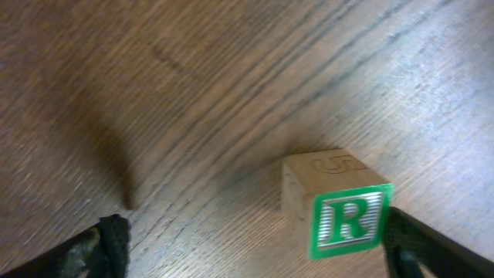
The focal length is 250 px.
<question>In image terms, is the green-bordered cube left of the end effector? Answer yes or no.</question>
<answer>no</answer>
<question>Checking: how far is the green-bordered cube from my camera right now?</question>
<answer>approximately 0.084 m</answer>
